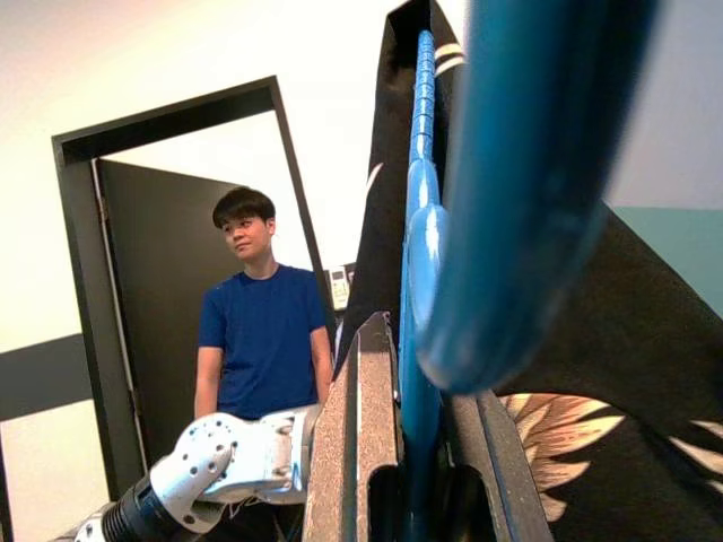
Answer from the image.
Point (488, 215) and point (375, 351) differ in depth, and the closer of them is point (488, 215).
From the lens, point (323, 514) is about 61 millimetres away.
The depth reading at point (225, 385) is 1167 millimetres.
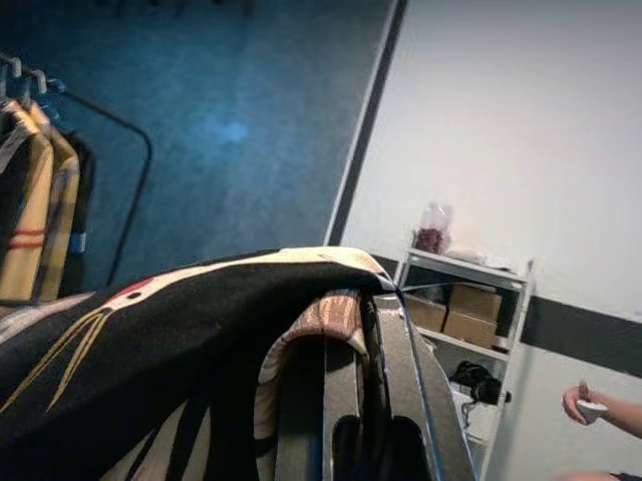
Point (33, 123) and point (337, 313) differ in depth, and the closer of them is point (337, 313).
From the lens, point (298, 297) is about 87 millimetres away.
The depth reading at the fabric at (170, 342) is 82 millimetres.
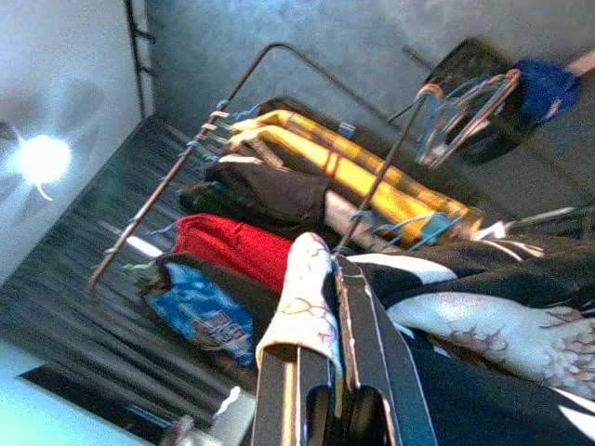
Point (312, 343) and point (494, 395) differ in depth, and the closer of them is point (312, 343).
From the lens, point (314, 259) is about 101 millimetres away.
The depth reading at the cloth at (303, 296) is 83 millimetres.
